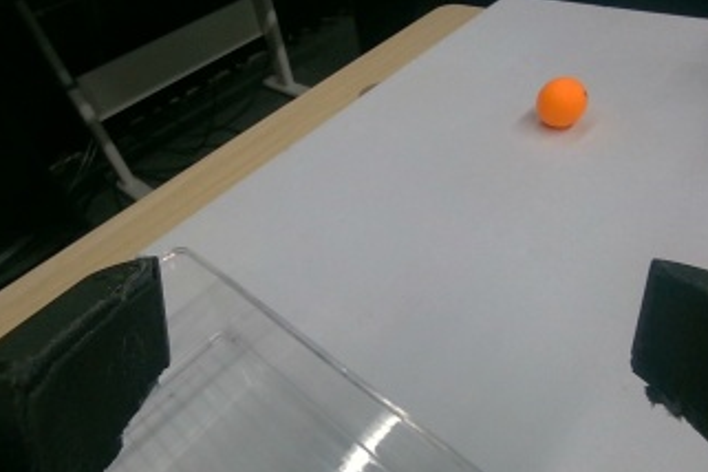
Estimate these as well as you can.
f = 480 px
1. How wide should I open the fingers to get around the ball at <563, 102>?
roughly 1.6 inches
